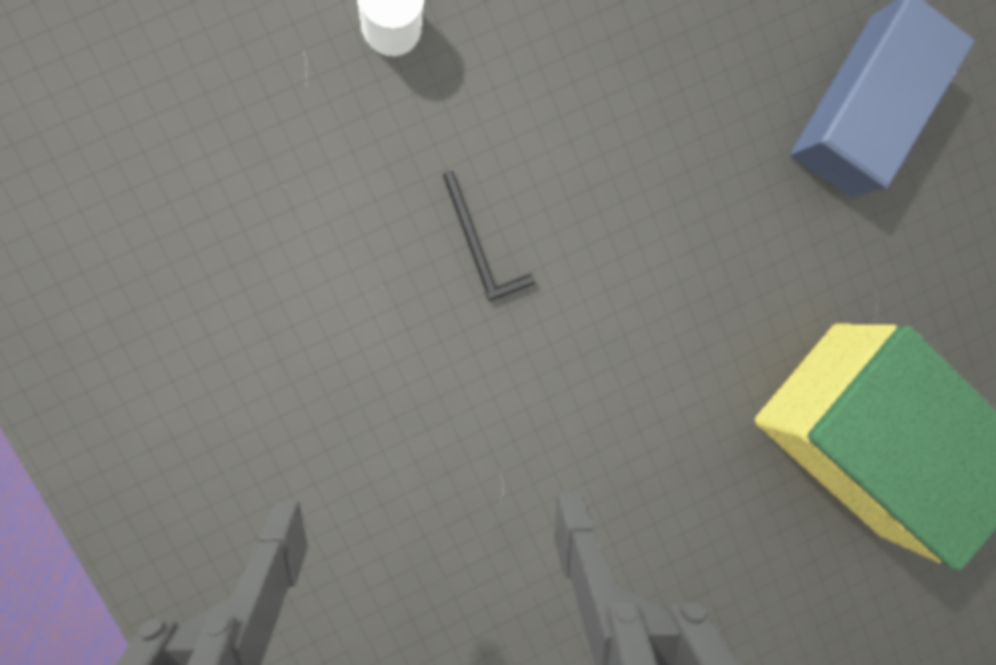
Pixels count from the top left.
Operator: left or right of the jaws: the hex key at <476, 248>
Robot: With respect to the fingers, the hex key at <476, 248> is located on the right.
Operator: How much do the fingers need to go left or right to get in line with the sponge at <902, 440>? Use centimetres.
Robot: Seen from the wrist camera, the sponge at <902, 440> is offset from the fingertips by 21.0 centimetres to the right.
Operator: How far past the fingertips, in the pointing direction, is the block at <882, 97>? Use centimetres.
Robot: The forward distance from the fingertips along the approach axis to the block at <882, 97> is 13.8 centimetres.
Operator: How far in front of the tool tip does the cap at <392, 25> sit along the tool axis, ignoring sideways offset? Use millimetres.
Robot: Counting only the direction the gripper points, the cap at <392, 25> is ahead of the jaw tips by 124 millimetres.
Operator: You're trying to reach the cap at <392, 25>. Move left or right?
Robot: Measured against the claw, the cap at <392, 25> lies left.
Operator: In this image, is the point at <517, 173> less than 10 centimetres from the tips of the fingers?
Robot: no
